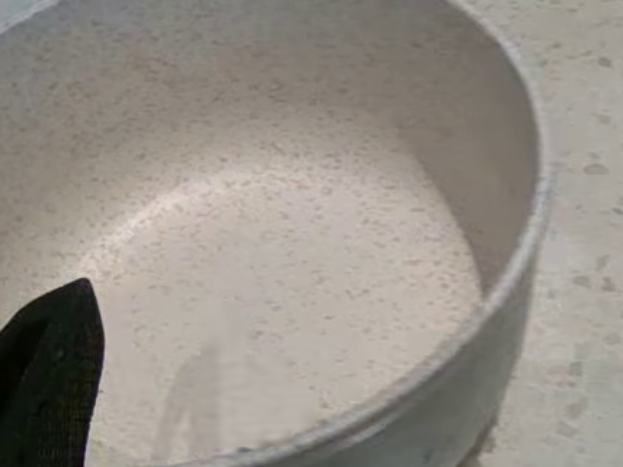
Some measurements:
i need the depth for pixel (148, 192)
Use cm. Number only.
23.6
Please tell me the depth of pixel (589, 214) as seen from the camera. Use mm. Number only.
213
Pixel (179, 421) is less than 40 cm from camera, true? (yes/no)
yes
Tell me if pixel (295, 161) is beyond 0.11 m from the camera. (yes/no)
yes
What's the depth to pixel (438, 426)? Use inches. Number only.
5.7
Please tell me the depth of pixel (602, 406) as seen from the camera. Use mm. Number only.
177
